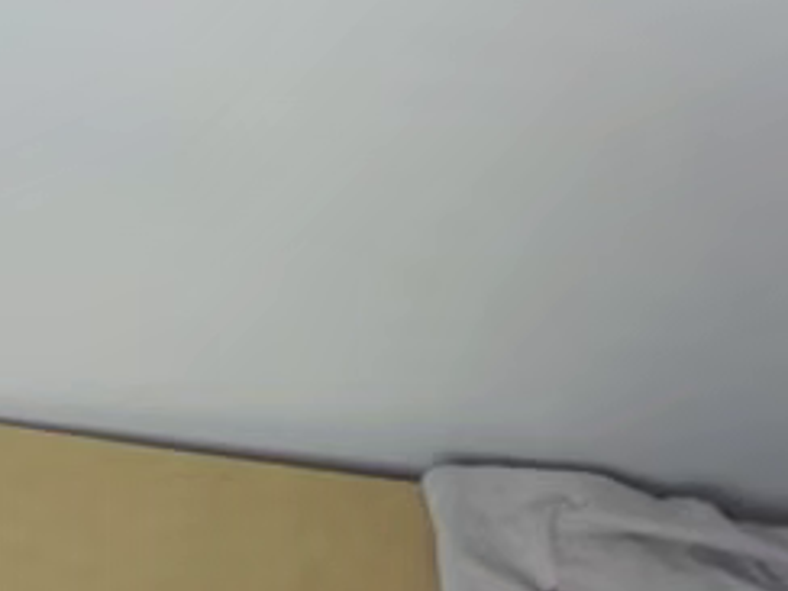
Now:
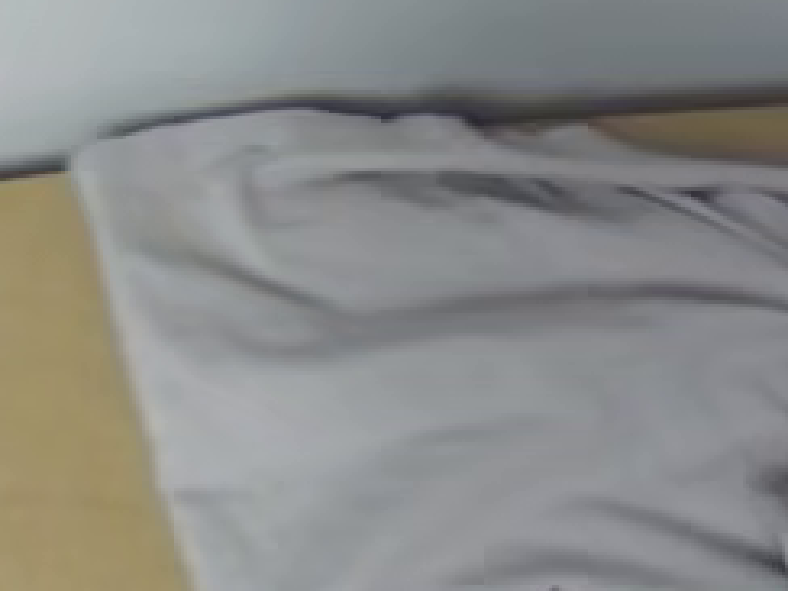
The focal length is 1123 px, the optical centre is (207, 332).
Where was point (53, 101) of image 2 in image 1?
[408, 423]
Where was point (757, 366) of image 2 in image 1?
out of view
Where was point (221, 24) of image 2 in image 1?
[562, 397]
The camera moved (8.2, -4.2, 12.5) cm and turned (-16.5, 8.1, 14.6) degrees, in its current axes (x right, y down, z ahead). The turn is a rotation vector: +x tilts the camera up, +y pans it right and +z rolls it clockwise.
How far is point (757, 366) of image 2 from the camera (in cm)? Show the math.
Same point in image 1: out of view, so can't triangulate
Estimated depth ≈ 43.6 cm
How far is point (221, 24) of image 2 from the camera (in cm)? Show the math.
Same point in image 1: (562, 397)
Lens distortion: too large to triangulate
Estimated depth ≈ 43.9 cm
